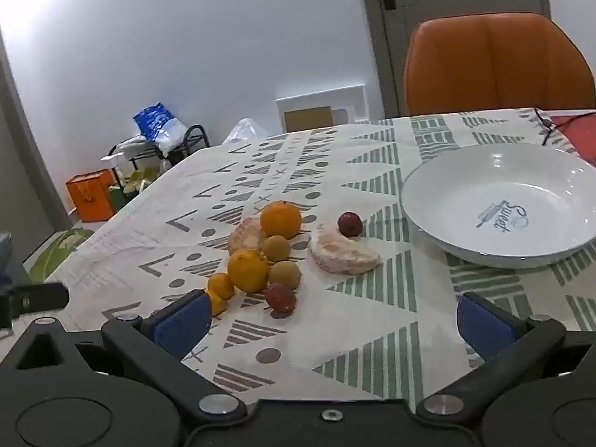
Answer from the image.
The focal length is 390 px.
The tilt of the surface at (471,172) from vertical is 51°.
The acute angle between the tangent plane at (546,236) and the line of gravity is 86°.
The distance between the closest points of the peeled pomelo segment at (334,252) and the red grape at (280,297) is 1.7 in.
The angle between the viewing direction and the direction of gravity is 60°.
